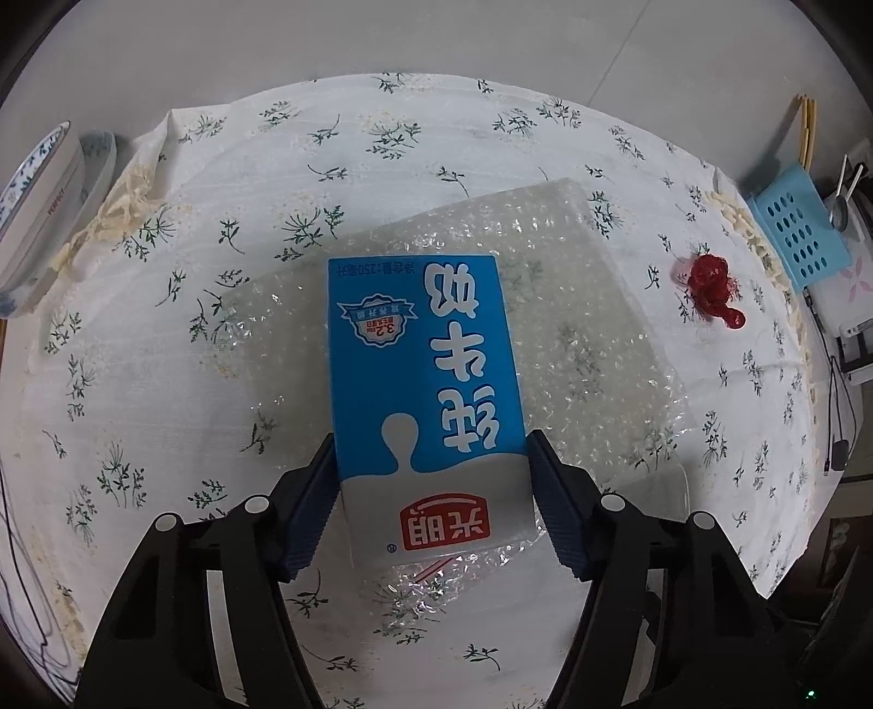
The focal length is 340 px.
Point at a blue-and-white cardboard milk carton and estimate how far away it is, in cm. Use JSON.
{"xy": [429, 427], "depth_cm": 10.7}
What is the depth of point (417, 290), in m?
0.116
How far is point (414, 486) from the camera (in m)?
0.101
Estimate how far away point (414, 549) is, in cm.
9.6
